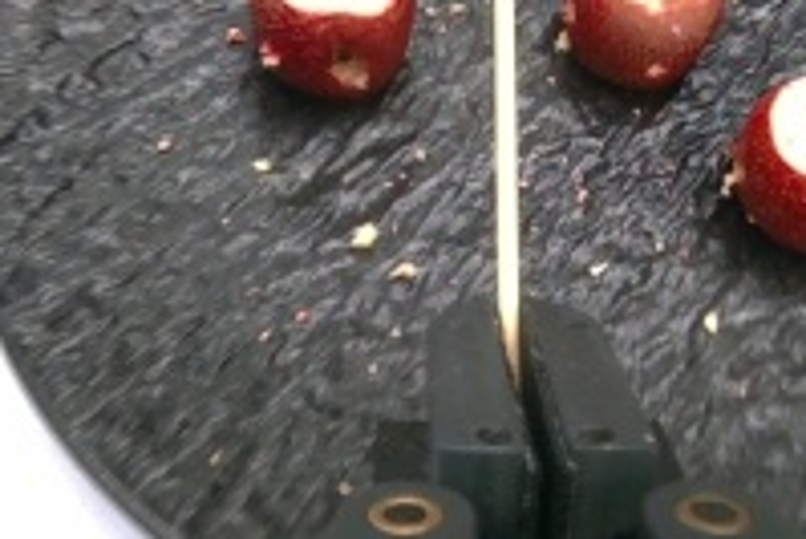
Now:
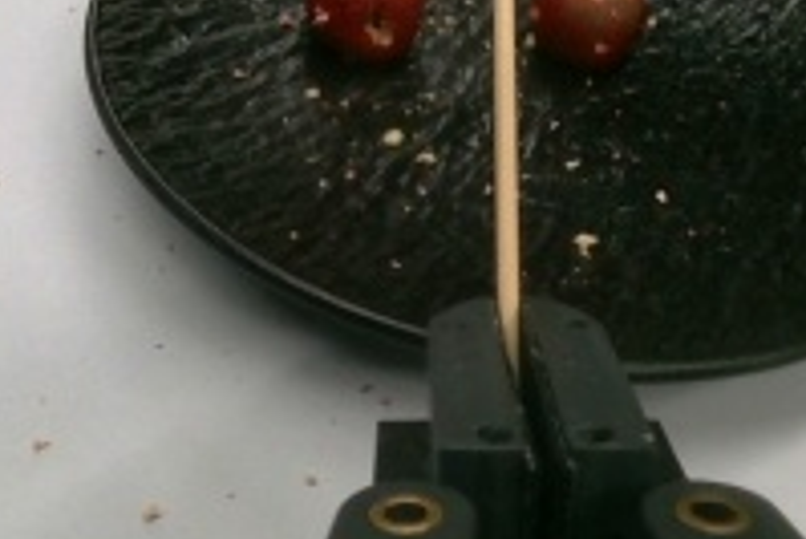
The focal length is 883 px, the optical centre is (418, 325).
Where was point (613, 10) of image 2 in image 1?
[675, 25]
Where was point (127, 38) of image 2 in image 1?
[11, 118]
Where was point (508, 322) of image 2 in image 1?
on the gripper
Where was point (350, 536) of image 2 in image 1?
on the gripper
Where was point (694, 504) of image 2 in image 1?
on the gripper
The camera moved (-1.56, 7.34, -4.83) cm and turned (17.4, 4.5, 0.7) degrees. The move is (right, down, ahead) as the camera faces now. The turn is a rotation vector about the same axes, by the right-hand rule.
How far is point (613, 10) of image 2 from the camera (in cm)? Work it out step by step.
Match in image 1: (675, 25)
Lens distortion: small
With the camera's turn undone = (675, 25) rotated by (-17.4, -4.5, -0.7) degrees = (588, 304)
Shift in y = 304 - 10 = 294 px
Pixels from centre = 304 - 325 = -21 px
Depth = (focal length · move down - pixels from centre · move ahead) / shift = (883 · 7.34 - (-21) · (-4.83)) / 294 = (6481.22 - 101.43) / 294 = 6379.79 / 294 = 21.7 cm
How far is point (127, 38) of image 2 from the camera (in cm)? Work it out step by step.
Match in image 1: (11, 118)
Lens distortion: small
With the camera's turn undone = (11, 118) rotated by (-17.4, -4.5, -0.7) degrees = (-67, 393)
Shift in y = 393 - 38 = 355 px
Pixels from centre = 393 - 325 = 68 px
Depth = (focal length · move down - pixels from centre · move ahead) / shift = (883 · 7.34 - 68 · (-4.83)) / 355 = (6481.22 - (-328.44)) / 355 = 6809.66 / 355 = 19.2 cm
